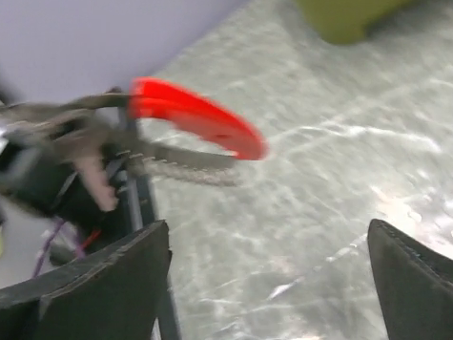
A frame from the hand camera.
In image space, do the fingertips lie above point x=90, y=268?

yes

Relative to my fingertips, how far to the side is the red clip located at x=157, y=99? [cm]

4.8 left

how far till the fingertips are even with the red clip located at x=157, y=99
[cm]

4.8

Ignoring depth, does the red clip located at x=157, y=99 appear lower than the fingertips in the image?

no

